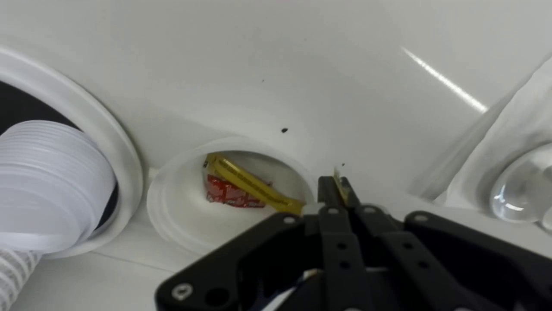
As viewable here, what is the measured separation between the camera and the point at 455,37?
25.8 centimetres

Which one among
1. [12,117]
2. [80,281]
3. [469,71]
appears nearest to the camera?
[12,117]

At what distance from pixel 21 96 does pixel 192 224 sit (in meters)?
0.18

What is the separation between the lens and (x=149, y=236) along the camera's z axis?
37.5 cm

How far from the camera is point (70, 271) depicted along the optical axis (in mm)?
408

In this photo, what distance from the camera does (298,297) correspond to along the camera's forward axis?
3.40 inches

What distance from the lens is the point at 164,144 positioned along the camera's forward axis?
0.986ft

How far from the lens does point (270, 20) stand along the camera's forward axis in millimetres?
241

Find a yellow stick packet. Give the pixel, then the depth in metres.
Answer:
(250, 183), 0.302 metres

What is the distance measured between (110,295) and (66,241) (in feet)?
0.81

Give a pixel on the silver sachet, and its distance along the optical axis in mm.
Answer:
(341, 186), 153 mm

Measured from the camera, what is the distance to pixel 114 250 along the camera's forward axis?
1.271 ft

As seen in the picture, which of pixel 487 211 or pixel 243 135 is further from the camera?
pixel 487 211

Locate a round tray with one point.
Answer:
(124, 160)

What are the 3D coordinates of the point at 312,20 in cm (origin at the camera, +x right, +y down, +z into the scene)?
(2.7, -10.5, 24.3)

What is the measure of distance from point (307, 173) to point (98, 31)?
0.19 meters

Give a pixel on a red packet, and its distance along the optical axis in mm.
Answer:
(228, 192), 325 mm

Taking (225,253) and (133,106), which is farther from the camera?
(133,106)

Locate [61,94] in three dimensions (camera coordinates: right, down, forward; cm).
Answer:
(-16.1, -4.7, 23.5)

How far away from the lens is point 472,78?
0.919 ft

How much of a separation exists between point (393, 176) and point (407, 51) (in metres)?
0.14
